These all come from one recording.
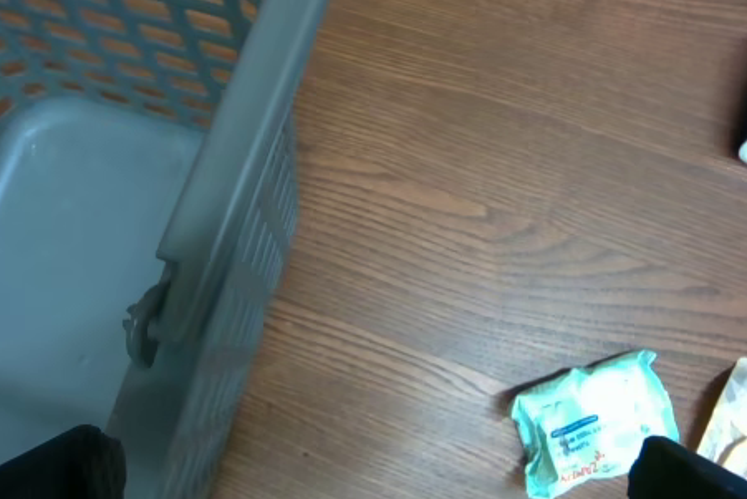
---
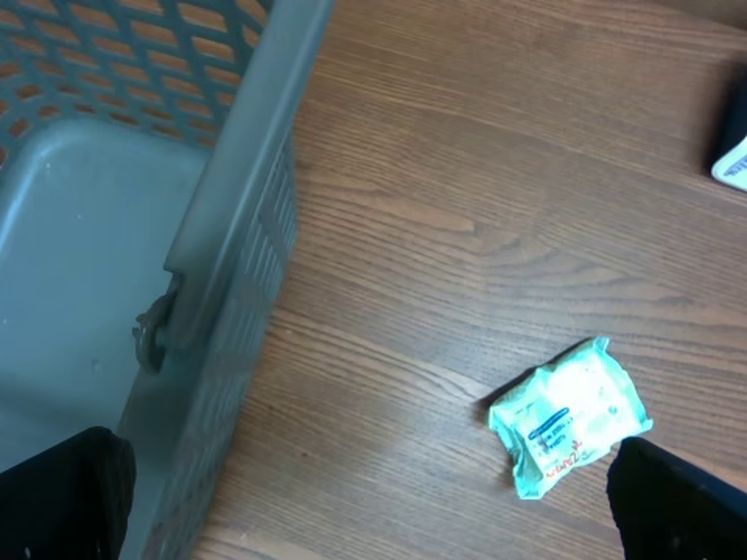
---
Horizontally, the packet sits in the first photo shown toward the right.
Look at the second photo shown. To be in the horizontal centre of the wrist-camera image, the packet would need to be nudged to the left.
